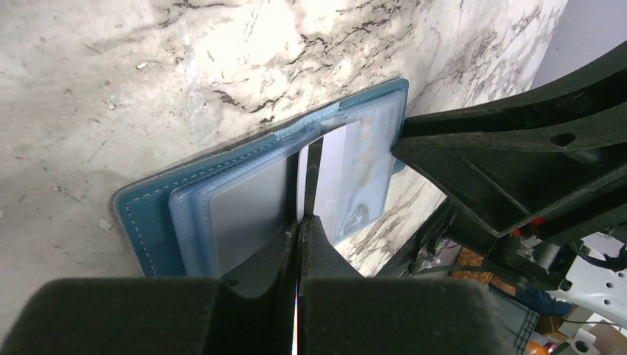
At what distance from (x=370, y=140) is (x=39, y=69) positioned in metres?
0.142

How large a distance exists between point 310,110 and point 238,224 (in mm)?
57

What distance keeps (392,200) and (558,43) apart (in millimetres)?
474

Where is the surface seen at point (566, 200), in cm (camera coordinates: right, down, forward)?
(12.4, 1.0, 15.8)

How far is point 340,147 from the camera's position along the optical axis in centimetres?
15.8

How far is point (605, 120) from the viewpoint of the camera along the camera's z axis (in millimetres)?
141

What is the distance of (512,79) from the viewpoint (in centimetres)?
41.1

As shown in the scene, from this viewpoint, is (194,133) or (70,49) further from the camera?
(194,133)

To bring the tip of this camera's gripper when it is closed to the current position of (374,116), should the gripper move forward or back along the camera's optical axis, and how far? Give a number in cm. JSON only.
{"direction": "forward", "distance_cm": 2.2}

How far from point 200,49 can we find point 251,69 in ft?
0.064

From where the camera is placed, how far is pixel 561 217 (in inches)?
6.83

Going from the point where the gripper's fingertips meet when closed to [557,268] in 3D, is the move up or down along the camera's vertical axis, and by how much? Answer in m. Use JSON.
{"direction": "down", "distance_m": 0.081}

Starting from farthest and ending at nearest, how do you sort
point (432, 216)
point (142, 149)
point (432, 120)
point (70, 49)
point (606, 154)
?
point (432, 216), point (432, 120), point (606, 154), point (142, 149), point (70, 49)

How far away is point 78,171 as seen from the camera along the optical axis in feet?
0.267

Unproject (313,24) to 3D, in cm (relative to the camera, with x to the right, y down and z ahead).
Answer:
(-0.1, -5.8, 11.9)

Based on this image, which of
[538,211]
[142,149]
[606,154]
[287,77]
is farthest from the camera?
[538,211]

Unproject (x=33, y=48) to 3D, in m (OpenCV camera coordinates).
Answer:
(-0.058, -0.027, 0.065)

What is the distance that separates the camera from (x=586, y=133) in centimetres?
14.2

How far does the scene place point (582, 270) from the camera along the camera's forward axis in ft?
1.168

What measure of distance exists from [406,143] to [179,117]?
0.131m

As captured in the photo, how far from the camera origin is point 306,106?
5.38 inches

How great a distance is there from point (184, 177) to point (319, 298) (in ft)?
0.274

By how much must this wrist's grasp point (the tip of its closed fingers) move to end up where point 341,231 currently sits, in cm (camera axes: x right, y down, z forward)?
(2.2, 1.2, 4.7)

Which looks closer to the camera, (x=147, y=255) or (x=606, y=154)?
(x=147, y=255)

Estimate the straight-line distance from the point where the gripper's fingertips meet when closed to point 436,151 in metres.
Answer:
0.089

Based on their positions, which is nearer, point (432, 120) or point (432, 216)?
point (432, 120)

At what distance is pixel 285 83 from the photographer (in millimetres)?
121
